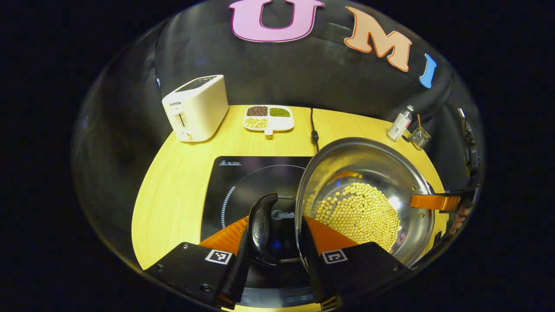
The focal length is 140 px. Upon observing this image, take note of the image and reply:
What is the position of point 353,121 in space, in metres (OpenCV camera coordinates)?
(0.304, -0.166, 0.480)

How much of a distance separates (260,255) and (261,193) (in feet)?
0.429

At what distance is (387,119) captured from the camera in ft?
1.783

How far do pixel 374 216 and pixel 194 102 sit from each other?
1.375ft

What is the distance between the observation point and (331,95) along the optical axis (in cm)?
47.0

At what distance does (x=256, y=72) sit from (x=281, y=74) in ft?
0.281

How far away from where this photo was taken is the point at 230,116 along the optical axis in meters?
0.424

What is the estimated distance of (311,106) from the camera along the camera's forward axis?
52.0cm

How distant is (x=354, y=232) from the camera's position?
0.150 metres

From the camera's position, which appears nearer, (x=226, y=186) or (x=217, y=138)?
(x=226, y=186)

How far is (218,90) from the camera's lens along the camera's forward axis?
0.320m

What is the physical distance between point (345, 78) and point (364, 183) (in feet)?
1.437

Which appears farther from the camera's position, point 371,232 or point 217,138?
point 217,138

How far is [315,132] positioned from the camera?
367mm

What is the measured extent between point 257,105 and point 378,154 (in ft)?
1.373

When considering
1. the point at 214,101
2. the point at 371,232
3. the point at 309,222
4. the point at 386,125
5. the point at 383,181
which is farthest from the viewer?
the point at 386,125

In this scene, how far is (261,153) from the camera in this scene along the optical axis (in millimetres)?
321

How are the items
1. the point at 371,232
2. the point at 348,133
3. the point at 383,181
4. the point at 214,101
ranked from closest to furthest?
the point at 371,232, the point at 383,181, the point at 214,101, the point at 348,133

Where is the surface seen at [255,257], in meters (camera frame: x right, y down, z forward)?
(-0.017, 0.088, 0.081)

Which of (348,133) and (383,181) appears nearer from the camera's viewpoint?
(383,181)

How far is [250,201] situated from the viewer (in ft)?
0.652

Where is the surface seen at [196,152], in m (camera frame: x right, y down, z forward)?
(-0.202, -0.016, 0.304)

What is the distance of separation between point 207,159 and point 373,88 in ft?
2.180
